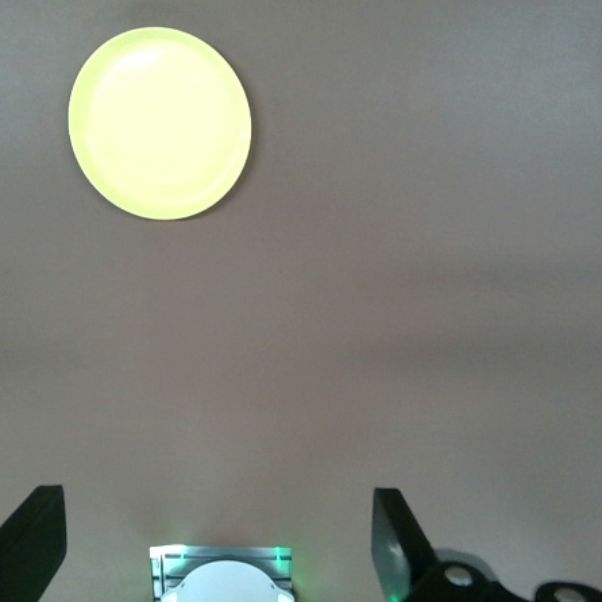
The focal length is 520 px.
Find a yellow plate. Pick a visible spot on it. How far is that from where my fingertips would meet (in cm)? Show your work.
Where the fingertips would meet: at (225, 501), depth ≈ 16.4 cm
Yellow plate: at (158, 114), depth ≈ 53.6 cm
Ahead = object depth − fingertip depth = 53.6 − 16.4 = 37.2 cm
Right of the fingertips ≈ -9.3 cm
Down from the fingertips ≈ -26.3 cm
Total distance = √(ahead² + right² + down²) = √(37.2² + (-9.3)² + (-26.3)²) = 46.5 cm
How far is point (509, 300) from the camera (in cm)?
60.2
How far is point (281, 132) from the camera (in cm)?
54.5
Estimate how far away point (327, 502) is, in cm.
69.2
